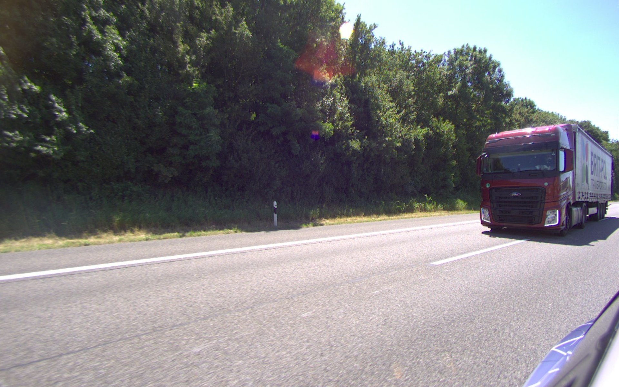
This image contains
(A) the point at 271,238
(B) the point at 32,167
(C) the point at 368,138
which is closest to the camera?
(A) the point at 271,238

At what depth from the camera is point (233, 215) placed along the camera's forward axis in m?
13.5

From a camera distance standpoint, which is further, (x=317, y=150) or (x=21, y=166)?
(x=317, y=150)

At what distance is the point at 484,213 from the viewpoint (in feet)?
40.0

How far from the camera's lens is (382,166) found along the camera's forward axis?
888 inches

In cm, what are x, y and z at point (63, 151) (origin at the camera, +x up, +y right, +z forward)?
(124, -824, 1091)

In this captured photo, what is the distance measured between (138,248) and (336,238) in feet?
17.6

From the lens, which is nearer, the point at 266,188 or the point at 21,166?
the point at 21,166

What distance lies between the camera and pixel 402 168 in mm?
23024

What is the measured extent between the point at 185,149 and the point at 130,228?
461cm

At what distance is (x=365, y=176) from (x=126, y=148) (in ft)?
47.5

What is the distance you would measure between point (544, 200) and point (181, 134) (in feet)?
47.4

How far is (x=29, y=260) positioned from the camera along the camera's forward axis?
6441 mm

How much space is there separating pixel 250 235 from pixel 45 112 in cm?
837

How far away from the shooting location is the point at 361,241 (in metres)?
9.17

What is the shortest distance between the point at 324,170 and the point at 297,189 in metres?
2.31

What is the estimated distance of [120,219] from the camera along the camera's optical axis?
1100 centimetres

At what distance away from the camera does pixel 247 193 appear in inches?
635

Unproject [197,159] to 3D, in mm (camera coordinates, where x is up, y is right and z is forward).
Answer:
(1342, -5004, 14884)

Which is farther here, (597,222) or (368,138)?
(368,138)

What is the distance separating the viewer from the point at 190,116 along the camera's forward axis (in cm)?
1387

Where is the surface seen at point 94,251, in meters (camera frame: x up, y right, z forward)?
(-1.37, -4.88, 7.42)

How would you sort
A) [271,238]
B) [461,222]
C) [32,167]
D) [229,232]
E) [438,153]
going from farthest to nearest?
[438,153]
[461,222]
[32,167]
[229,232]
[271,238]
